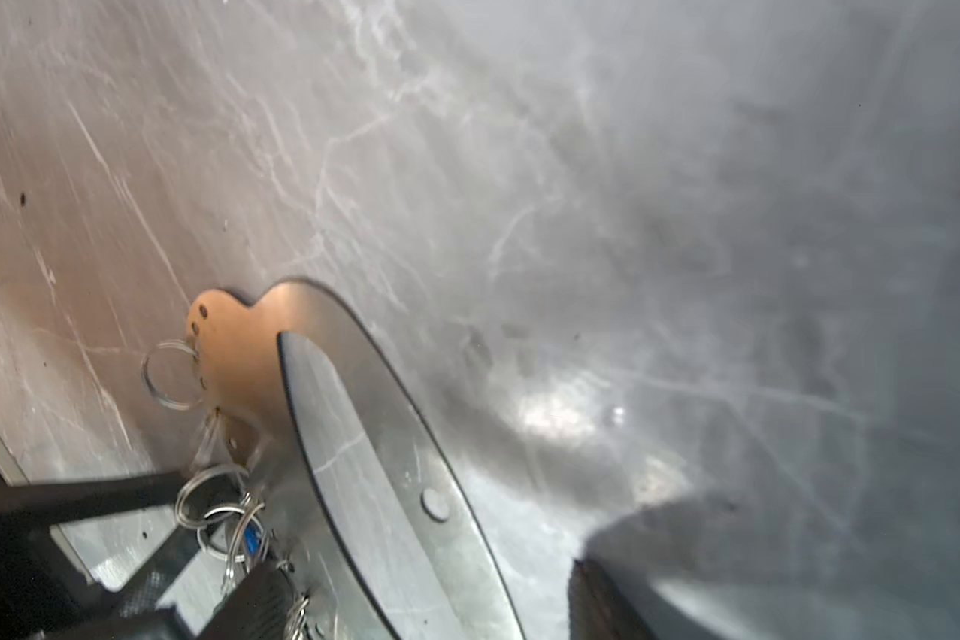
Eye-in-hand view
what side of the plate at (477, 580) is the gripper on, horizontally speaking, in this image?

left

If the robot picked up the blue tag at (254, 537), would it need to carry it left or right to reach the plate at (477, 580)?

right

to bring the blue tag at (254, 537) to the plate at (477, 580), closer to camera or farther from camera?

closer

